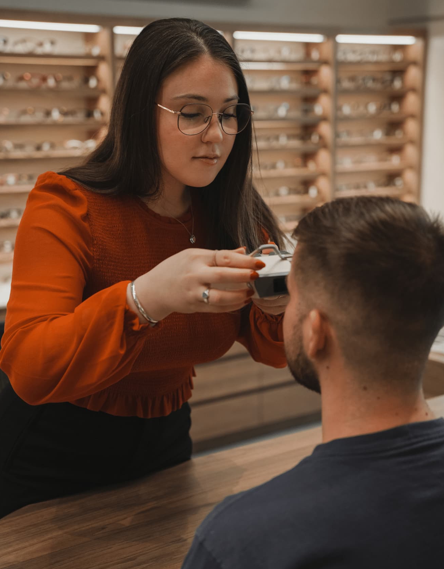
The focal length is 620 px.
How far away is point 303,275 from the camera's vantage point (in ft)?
2.93

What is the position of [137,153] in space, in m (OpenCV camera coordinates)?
(-0.18, -0.28, 1.35)

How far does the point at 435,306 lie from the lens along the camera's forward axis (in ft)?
2.68

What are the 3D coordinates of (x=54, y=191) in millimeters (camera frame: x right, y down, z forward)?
(-347, -194, 1287)

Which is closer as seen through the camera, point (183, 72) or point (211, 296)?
point (211, 296)

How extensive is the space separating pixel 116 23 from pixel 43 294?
3061 mm

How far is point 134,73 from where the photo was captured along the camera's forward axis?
4.37ft

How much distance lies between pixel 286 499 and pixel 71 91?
11.4 feet

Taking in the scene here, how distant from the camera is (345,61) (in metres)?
4.81

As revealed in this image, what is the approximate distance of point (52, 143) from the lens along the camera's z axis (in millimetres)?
3952

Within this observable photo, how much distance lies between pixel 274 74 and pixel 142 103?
3.69 meters

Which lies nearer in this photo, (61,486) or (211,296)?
(211,296)

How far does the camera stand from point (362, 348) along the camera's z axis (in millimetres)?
829

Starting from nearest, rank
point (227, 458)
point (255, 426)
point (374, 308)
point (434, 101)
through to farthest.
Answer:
1. point (374, 308)
2. point (227, 458)
3. point (255, 426)
4. point (434, 101)

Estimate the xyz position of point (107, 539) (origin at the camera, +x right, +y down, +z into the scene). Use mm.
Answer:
(-220, 488, 1189)

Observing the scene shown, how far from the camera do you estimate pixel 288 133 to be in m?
4.91

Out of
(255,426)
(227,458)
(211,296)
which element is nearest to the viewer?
(211,296)

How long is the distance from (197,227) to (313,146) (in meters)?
3.47

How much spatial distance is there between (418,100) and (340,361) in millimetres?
4845

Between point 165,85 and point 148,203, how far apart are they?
272 mm

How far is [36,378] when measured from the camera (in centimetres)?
111

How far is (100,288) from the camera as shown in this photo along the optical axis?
1324 mm
